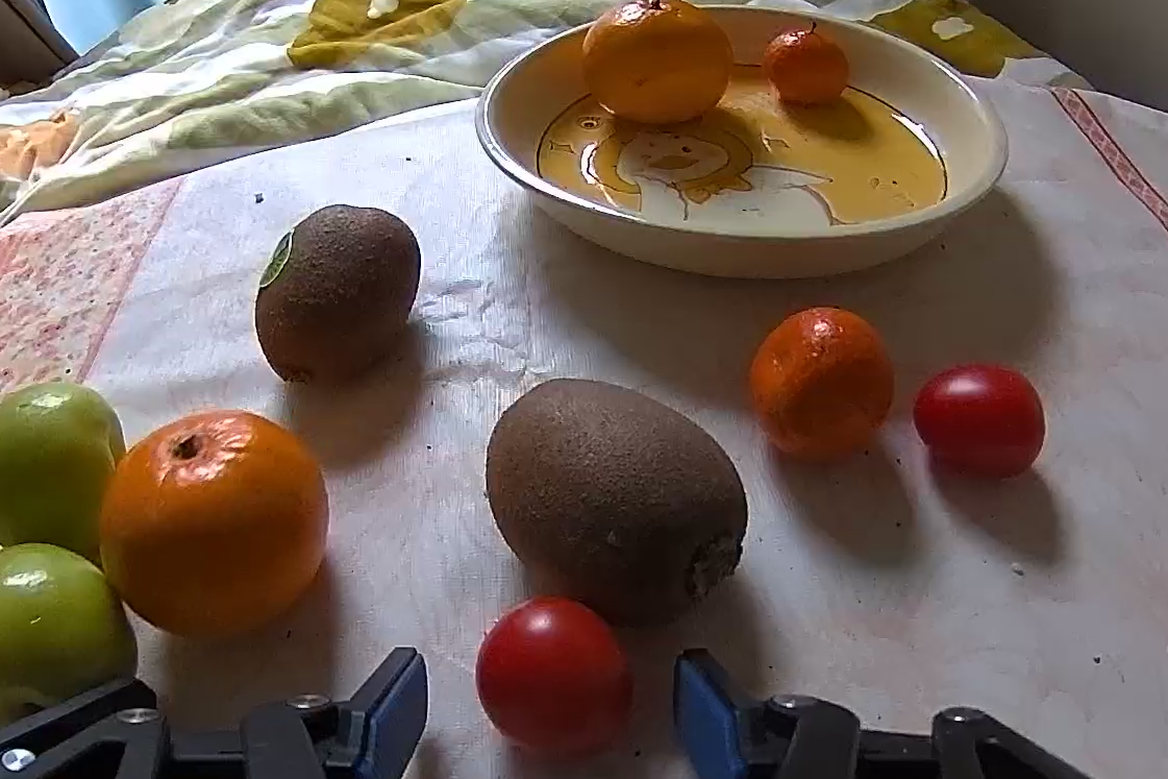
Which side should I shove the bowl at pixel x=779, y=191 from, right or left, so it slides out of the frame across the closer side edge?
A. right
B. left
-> B
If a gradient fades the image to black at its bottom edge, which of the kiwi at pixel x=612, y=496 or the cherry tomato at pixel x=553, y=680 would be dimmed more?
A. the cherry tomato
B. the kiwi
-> A
